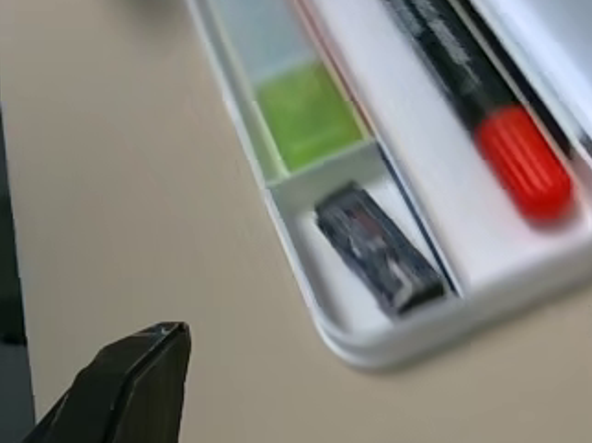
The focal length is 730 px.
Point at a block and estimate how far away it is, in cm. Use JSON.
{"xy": [383, 249], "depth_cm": 19.9}
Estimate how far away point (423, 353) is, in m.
0.195
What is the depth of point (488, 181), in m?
0.212
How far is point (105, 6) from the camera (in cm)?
29.3
